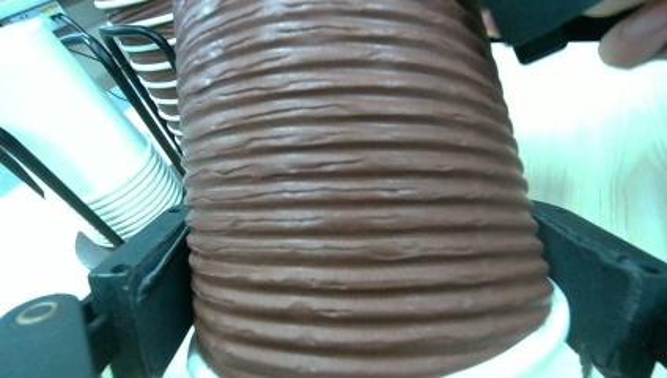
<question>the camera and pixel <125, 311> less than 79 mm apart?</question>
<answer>yes</answer>
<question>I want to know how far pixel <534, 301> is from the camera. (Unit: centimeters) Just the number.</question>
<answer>6.0</answer>
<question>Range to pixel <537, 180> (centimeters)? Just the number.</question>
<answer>22.6</answer>
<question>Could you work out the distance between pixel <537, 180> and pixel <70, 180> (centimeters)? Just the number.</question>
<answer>29.5</answer>
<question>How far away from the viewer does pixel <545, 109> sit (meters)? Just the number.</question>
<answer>0.278</answer>
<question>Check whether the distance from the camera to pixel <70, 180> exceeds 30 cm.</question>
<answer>no</answer>
